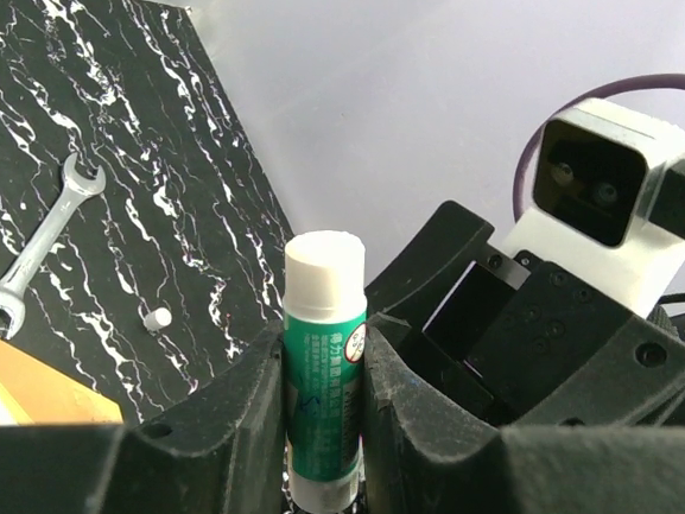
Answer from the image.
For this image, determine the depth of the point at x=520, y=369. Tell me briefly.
0.181 m or so.
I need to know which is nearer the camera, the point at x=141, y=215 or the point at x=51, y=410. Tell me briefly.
The point at x=51, y=410 is the nearer one.
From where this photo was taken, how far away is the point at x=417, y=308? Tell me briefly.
0.188 m, roughly.
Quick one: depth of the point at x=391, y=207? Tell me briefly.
Its depth is about 0.805 m.
